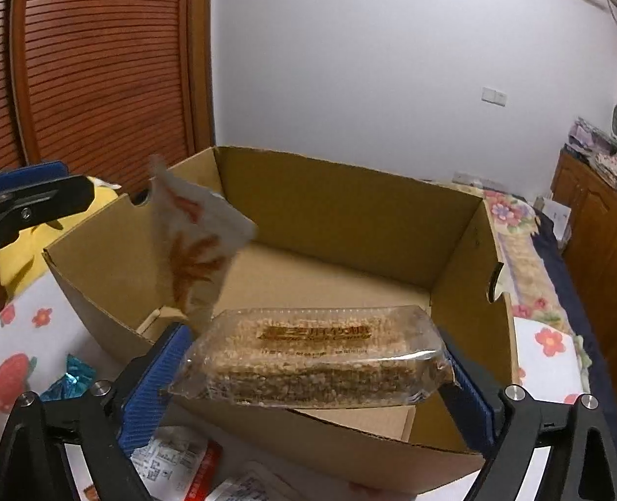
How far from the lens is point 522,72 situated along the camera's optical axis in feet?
4.151

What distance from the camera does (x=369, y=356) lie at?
3.24 inches

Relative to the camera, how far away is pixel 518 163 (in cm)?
161.0

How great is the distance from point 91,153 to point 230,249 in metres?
0.850

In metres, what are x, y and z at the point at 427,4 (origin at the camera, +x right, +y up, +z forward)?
(0.715, 1.452, 1.237)

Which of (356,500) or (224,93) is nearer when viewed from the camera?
(356,500)

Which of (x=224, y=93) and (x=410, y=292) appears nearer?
(x=410, y=292)

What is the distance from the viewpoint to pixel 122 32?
24.28 inches

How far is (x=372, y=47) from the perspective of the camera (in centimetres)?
151.6

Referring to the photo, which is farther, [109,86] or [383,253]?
[109,86]

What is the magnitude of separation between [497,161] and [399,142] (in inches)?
27.32

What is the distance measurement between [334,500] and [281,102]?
213.4 centimetres

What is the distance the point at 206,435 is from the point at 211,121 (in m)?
2.215

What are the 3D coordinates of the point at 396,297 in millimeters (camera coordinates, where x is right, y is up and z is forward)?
(95, -51, 313)

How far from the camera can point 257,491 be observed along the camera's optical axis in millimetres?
148

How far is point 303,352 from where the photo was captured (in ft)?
0.289

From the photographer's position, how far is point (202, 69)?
1.737 m

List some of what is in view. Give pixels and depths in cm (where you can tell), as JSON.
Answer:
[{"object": "flowered cloth", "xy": [11, 359]}, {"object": "cardboard box", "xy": [457, 232], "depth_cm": 27.3}, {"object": "cake pack", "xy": [315, 354], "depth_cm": 8.6}]
